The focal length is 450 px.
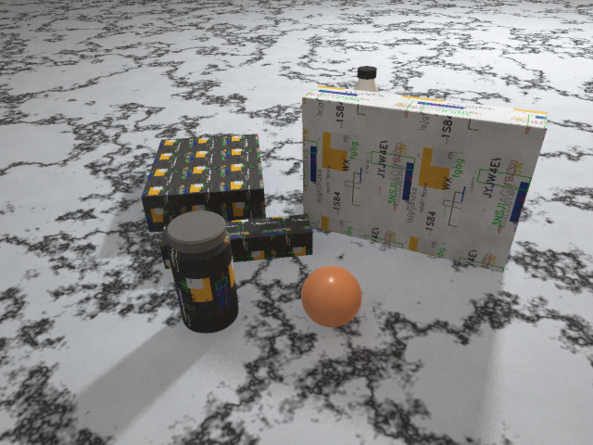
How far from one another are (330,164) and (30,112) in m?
0.893

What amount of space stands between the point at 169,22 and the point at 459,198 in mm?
2011

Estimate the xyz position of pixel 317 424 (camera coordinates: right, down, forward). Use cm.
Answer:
(1.9, 18.1, 40.2)

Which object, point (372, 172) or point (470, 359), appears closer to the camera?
point (470, 359)

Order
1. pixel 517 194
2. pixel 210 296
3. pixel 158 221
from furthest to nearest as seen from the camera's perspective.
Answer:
pixel 158 221
pixel 517 194
pixel 210 296

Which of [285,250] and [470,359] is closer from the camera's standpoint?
[470,359]

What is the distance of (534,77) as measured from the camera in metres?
1.283

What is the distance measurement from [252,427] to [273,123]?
2.426 ft

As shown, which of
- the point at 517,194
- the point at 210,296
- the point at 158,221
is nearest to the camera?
the point at 210,296

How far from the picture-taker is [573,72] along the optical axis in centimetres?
131.5

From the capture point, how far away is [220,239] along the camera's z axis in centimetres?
44.0

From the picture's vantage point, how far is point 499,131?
48.5 centimetres

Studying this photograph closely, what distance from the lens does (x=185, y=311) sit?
477mm

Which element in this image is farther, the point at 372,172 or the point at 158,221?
the point at 158,221

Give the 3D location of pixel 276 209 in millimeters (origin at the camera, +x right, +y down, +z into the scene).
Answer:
(-31, -20, 708)

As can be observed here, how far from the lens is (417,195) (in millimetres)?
566

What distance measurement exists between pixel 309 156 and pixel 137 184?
1.146 feet

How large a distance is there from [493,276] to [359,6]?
7.505 ft

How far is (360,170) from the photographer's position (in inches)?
22.90

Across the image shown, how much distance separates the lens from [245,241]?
58.2cm

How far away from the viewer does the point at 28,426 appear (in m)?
0.405

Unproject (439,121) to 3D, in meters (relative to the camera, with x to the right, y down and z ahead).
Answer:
(0.162, -0.114, 0.507)

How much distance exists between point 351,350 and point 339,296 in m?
0.062
